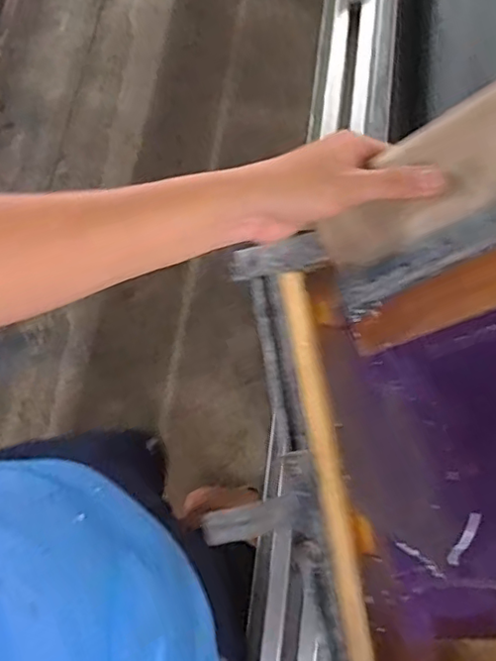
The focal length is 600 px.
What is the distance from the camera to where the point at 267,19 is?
1618mm

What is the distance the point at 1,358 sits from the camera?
1435 mm

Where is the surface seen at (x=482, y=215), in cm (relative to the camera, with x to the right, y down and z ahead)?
(14.5, -7.1, 35.9)

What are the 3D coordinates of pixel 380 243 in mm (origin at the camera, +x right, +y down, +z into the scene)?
(92, -61, 408)

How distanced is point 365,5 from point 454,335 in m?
0.498

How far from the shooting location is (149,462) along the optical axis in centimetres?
80.1

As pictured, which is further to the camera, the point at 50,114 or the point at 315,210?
the point at 50,114

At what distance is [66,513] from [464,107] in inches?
13.90

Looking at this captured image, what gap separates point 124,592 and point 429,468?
24.0 centimetres

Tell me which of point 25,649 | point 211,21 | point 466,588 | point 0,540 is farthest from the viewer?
point 211,21

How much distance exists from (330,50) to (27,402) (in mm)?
1031

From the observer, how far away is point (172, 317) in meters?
1.467

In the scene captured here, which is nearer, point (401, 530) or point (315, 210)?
point (315, 210)

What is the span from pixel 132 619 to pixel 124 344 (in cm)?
112.4

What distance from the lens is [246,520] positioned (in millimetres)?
467

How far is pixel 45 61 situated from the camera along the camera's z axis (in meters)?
1.646

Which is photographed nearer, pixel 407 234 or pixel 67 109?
pixel 407 234

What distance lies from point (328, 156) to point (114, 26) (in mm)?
1552

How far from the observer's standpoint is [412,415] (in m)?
0.475

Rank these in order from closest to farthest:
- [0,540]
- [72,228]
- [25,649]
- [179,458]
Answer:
[25,649], [0,540], [72,228], [179,458]

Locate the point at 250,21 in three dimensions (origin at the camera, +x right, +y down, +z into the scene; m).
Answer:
(0.008, -0.870, 1.620)

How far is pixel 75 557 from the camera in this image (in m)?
0.358

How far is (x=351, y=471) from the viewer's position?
1.590 ft
